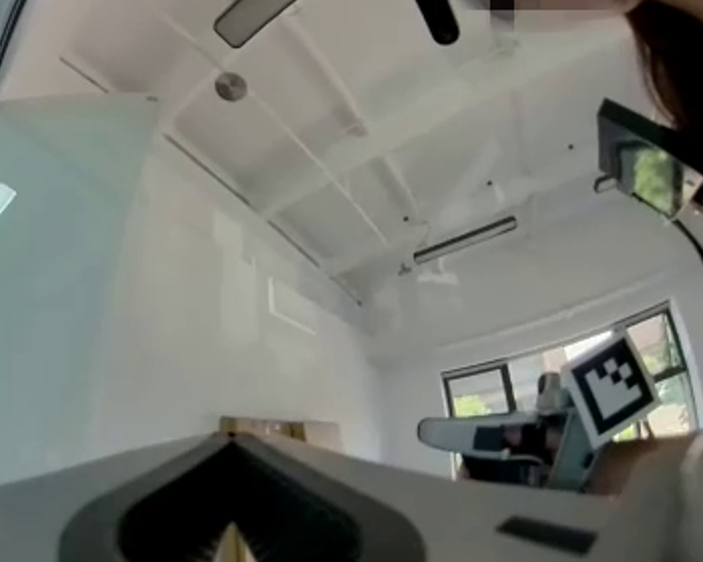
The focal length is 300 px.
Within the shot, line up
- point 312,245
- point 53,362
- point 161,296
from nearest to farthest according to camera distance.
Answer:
1. point 53,362
2. point 161,296
3. point 312,245

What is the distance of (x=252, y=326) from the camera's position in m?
2.382

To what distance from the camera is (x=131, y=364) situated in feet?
4.173

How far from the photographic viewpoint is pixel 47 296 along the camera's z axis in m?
0.481

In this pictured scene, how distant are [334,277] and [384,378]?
178.1 cm

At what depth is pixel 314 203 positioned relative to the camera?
3572mm

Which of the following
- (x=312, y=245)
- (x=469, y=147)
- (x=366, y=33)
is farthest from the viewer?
(x=312, y=245)

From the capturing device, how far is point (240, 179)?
9.987ft

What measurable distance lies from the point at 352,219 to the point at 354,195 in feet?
1.392

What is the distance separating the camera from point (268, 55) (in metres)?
2.024

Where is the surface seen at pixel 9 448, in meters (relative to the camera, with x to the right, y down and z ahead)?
(-0.678, 0.378, 0.315)

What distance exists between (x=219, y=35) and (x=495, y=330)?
15.901 ft

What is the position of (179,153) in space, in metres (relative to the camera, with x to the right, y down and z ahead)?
(-1.474, -1.196, 2.312)

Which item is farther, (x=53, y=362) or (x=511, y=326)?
(x=511, y=326)

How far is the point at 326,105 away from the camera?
255.1 centimetres

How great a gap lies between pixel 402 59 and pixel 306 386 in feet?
9.913

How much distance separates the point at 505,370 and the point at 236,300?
4216 mm

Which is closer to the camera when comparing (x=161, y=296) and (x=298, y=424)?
(x=161, y=296)

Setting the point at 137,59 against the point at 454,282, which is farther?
the point at 454,282

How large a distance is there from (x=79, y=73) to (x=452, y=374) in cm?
586.1

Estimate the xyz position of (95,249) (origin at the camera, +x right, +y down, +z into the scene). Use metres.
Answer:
(-0.641, -0.086, 0.586)

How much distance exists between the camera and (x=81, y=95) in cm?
79.6

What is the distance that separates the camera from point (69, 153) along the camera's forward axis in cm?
66.6
